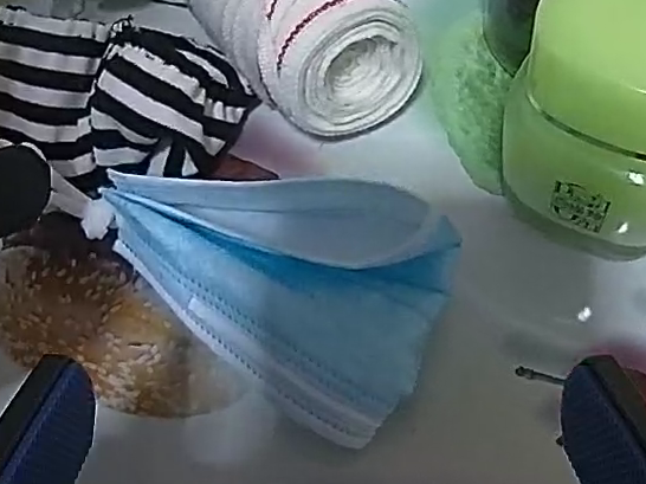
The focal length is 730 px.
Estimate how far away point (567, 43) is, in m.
0.148
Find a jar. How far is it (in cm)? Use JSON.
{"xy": [611, 111], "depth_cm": 14.4}
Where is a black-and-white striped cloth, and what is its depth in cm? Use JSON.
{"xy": [124, 95], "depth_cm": 18.8}
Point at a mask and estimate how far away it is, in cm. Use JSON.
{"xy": [315, 288], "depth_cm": 15.6}
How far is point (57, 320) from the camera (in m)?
0.184
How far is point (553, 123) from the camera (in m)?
0.158
